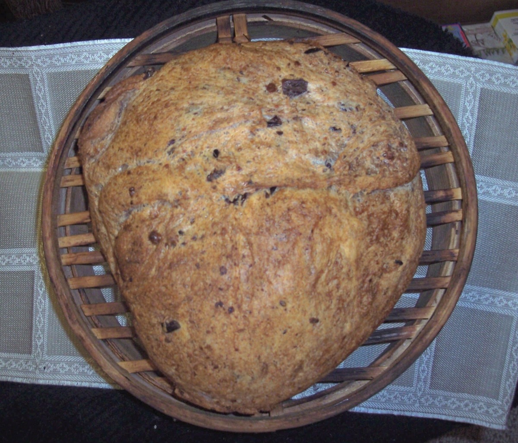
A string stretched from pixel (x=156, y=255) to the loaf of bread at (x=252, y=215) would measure 7 cm.
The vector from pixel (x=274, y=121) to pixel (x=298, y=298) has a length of 12 cm.
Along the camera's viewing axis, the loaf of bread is 44 cm out.
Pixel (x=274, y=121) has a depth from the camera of 45 cm.
